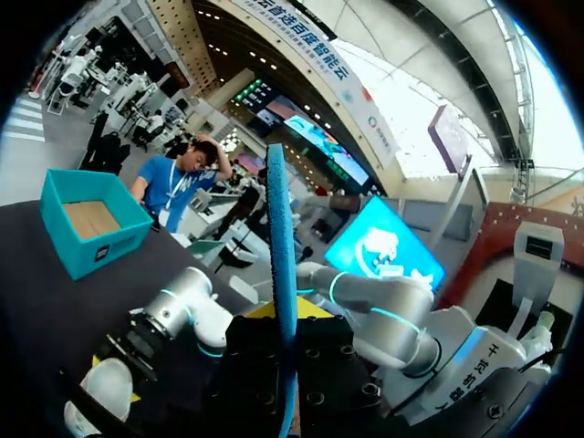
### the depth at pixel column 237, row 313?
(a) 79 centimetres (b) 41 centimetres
a

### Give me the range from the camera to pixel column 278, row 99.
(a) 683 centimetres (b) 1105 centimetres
a

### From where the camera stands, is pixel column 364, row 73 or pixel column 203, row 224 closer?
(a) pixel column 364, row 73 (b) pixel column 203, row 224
b

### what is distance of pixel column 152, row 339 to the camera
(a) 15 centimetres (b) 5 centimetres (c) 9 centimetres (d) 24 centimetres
d

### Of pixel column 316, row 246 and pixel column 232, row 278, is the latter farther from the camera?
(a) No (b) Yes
a

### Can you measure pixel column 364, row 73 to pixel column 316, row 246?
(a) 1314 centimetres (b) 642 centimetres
b

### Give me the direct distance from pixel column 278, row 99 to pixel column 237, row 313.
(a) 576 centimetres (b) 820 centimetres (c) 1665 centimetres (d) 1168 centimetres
b

